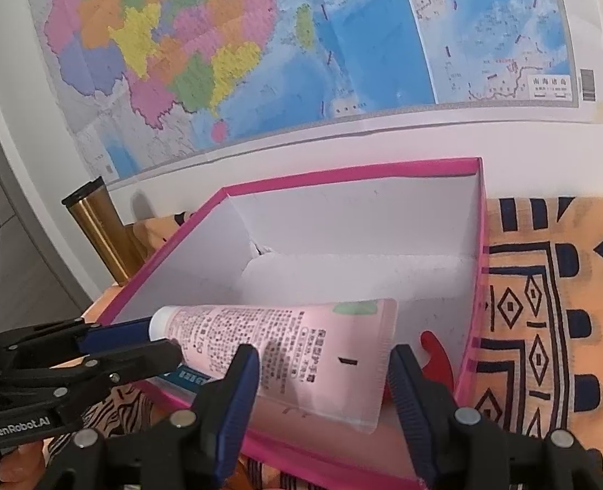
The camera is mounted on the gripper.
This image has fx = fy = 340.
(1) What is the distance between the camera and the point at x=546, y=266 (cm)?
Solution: approx. 25 cm
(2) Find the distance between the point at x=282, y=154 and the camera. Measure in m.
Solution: approx. 0.39 m
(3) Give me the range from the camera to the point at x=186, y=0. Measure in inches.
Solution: approx. 12 in
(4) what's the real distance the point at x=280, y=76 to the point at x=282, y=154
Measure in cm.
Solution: approx. 10 cm
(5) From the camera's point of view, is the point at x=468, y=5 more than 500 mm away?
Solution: no
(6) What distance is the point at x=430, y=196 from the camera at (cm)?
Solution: approx. 28 cm
